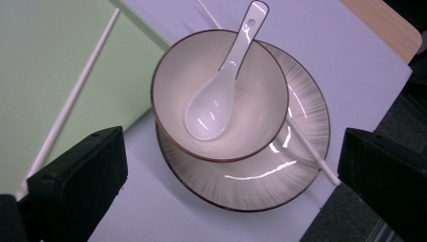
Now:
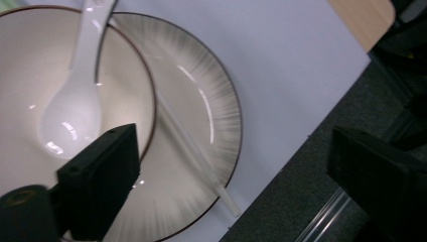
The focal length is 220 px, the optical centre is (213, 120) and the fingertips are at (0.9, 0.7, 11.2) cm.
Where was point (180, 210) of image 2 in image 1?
[287, 184]
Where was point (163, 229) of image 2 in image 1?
[277, 197]
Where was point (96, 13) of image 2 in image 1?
[249, 32]
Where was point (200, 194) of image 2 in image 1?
[302, 172]
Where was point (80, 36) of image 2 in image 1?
[235, 47]
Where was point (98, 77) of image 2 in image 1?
[238, 75]
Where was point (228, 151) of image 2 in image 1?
[320, 136]
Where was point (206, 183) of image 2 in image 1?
[308, 161]
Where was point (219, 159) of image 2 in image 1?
[312, 144]
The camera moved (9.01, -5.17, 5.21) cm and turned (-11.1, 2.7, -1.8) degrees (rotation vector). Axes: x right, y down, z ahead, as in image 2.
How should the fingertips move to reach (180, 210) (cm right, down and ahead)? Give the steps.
Same point in image 1: (287, 184)
Lens distortion: small
Corrected for the turn = (287, 184) rotated by (11.1, -2.7, 1.8) degrees = (272, 141)
Shift in x = 272 - 180 = 92 px
Pixels from centre = 272 - 213 = 59 px
Depth = (focal length * move right - pixels from centre * move ahead) / shift = (220 * 9.01 - 59 * 5.21) / 92 = (1982.2 - 307.39) / 92 = 1674.81 / 92 = 18.2 cm
Right of the camera = (x - centre x) * depth / focal length = (180 - 213) * 18.2 / 220 = -2.7 cm
Down from the camera = (y - centre y) * depth / focal length = (210 - 120) * 18.2 / 220 = 7.4 cm
Offset = (right, down, depth) - fingertips = (-2.7, 7.4, 18.2) - (0.9, 0.7, 11.2) = (-3.6, 6.7, 7.0) cm
Would the fingertips close on that exact spot? no
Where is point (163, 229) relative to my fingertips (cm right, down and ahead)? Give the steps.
Same point in image 1: (277, 197)
Lens distortion: small
Corrected for the turn = (277, 197) rotated by (11.1, -2.7, 1.8) degrees = (262, 153)
Shift in x = 262 - 163 = 99 px
Pixels from centre = 262 - 213 = 49 px
Depth = (focal length * move right - pixels from centre * move ahead) / shift = (220 * 9.01 - 49 * 5.21) / 99 = (1982.2 - 255.29) / 99 = 1726.91 / 99 = 17.4 cm
Right of the camera = (x - centre x) * depth / focal length = (163 - 213) * 17.4 / 220 = -4.0 cm
Down from the camera = (y - centre y) * depth / focal length = (229 - 120) * 17.4 / 220 = 8.6 cm
Offset = (right, down, depth) - fingertips = (-4.0, 8.6, 17.4) - (0.9, 0.7, 11.2) = (-4.9, 7.9, 6.2) cm
Would the fingertips close on that exact spot? no
